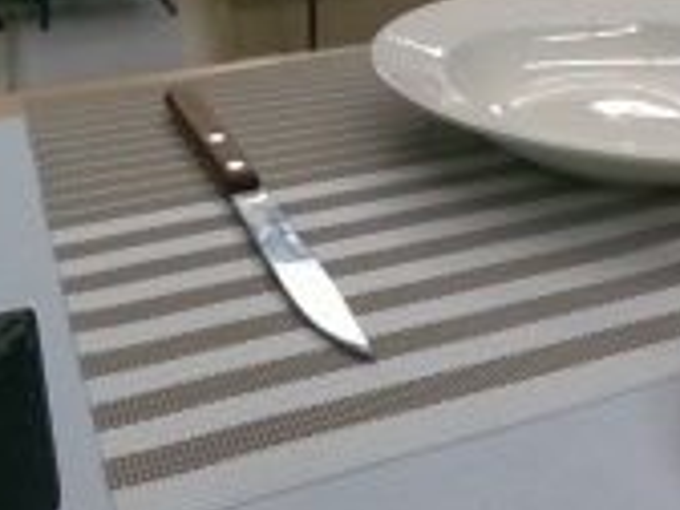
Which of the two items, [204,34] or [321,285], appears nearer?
[321,285]

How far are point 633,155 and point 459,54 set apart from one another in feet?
0.45

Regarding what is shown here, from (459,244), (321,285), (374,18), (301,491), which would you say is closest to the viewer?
(301,491)

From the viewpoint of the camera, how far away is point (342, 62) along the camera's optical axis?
0.46 metres

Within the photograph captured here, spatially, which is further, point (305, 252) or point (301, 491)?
point (305, 252)

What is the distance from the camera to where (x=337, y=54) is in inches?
18.66

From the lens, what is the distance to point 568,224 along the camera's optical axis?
0.986 ft

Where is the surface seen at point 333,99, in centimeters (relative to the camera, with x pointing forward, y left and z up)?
(41.6, 0.2, 7.1)

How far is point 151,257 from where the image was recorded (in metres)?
0.29

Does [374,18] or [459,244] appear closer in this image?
[459,244]

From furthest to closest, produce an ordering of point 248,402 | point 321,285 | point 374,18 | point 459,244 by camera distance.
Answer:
point 374,18 → point 459,244 → point 321,285 → point 248,402

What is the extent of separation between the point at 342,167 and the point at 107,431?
16.3 centimetres

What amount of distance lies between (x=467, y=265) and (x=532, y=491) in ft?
0.33

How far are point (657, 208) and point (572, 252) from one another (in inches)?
1.82

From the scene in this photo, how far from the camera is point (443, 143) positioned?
14.33 inches

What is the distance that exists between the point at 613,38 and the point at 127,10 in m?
3.04

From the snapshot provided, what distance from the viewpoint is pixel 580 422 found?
21.3cm

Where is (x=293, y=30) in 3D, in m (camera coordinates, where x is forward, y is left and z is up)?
(1.599, 0.079, 0.393)

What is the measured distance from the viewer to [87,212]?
12.69 inches

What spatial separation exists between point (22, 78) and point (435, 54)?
2.49 m

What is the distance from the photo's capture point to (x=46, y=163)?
1.187ft

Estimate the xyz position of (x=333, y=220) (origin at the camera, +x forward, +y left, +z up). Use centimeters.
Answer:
(30.9, 0.2, 1.1)

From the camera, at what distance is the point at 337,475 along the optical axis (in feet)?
0.66
